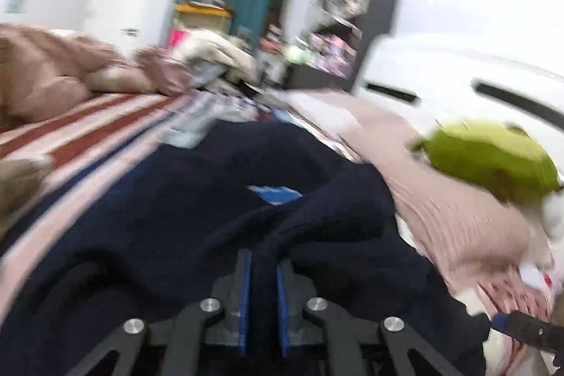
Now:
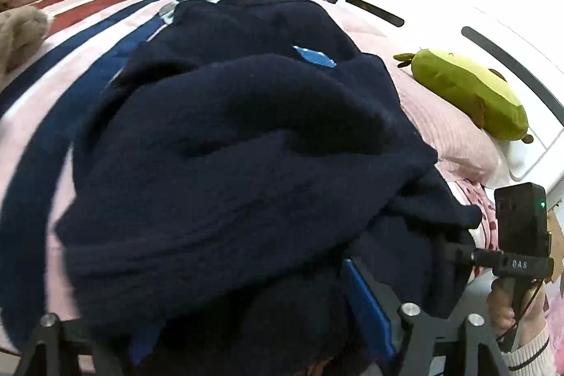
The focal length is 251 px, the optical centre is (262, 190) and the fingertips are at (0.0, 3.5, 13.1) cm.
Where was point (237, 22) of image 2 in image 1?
[194, 174]
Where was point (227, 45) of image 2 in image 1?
[170, 207]
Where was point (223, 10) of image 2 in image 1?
[185, 159]
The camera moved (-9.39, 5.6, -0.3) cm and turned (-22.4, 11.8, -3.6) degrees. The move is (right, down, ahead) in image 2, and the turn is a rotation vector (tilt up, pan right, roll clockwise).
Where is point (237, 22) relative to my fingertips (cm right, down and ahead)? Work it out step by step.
In image 1: (194, 174)
Lens distortion: large, but it has little effect on this depth
With the camera's turn undone = (194, 174) rotated by (22.4, -11.8, 3.6) degrees = (126, 53)
Parallax in x = 126 - 237 = -111 px
Pixels from centre = 126 - 262 = -136 px
Depth = (focal length * move right - pixels from centre * move ahead) / parallax = (251 * (-9.39) - (-136) * (-0.3)) / (-111) = (-2356.89 - 40.8) / (-111) = -2397.69 / (-111) = 21.6 cm
Right of the camera: about -2.6 cm
Down from the camera: about -17.4 cm
From the fingertips = (right, down, depth) - fingertips = (-2.6, -17.4, 21.6) - (0.0, 3.5, 13.1) = (-2.6, -20.9, 8.5) cm
Would closing now pinch that exact spot? no
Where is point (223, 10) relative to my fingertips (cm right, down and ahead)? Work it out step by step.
In image 1: (185, 159)
Lens distortion: large, but it has little effect on this depth
With the camera's turn undone = (185, 159) rotated by (22.4, -11.8, 3.6) degrees = (112, 30)
Parallax in x = 112 - 223 = -111 px
Pixels from centre = 112 - 262 = -150 px
Depth = (focal length * move right - pixels from centre * move ahead) / parallax = (251 * (-9.39) - (-150) * (-0.3)) / (-111) = (-2356.89 - 45) / (-111) = -2401.89 / (-111) = 21.6 cm
Right of the camera: about -4.2 cm
Down from the camera: about -19.4 cm
From the fingertips = (right, down, depth) - fingertips = (-4.2, -19.4, 21.6) - (0.0, 3.5, 13.1) = (-4.2, -22.9, 8.5) cm
Would closing now pinch that exact spot? no
